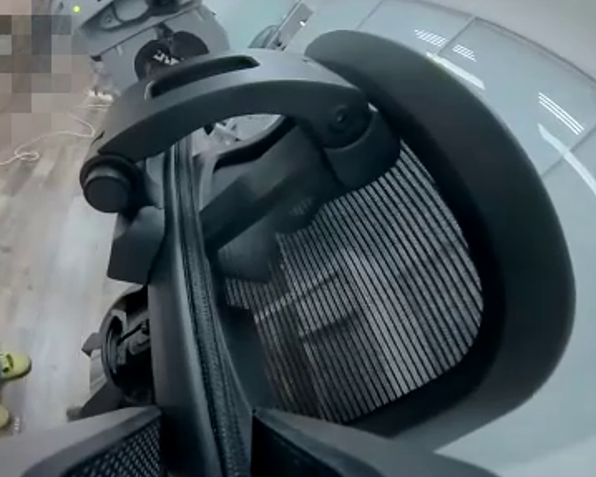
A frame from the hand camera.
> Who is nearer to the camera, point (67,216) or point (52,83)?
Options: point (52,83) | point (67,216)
point (67,216)
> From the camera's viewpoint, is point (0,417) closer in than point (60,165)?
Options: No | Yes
Yes
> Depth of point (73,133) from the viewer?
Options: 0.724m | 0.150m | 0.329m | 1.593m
1.593m
